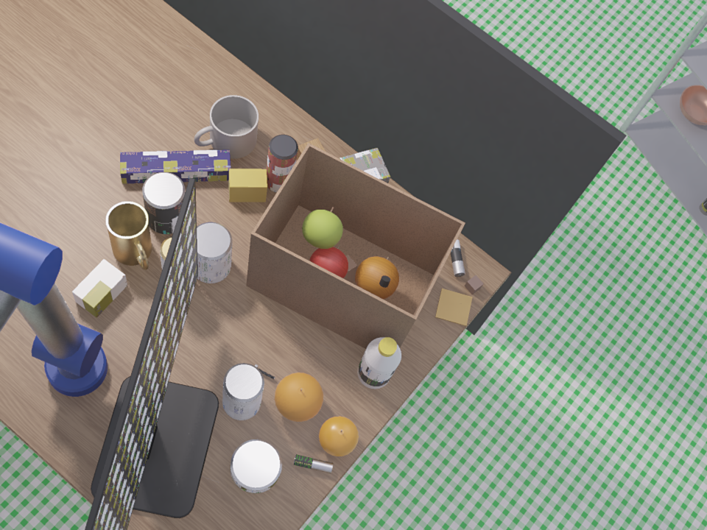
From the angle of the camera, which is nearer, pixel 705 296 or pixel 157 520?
pixel 157 520

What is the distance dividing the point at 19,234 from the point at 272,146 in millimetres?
631

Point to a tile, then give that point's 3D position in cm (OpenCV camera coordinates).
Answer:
(454,307), at (18.8, 7.9, 173.5)

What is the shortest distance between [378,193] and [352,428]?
1.326ft

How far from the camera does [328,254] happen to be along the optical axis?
1614 mm

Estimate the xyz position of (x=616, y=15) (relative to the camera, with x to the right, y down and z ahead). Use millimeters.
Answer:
(867, -824, 3064)

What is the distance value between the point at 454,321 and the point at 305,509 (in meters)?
0.440

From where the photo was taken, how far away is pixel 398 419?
7.863ft

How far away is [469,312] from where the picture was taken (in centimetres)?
173.9

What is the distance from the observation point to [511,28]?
9.776 feet

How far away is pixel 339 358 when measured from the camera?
1666 millimetres

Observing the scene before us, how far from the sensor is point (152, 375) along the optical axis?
1.273 m

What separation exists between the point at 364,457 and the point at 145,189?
1.025 meters

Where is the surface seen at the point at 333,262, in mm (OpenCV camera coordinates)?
(-35, -4, 1610)

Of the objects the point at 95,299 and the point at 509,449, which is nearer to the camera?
the point at 95,299

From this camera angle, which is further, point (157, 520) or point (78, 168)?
point (78, 168)

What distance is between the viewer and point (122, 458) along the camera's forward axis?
1174mm

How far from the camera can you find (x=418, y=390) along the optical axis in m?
2.436
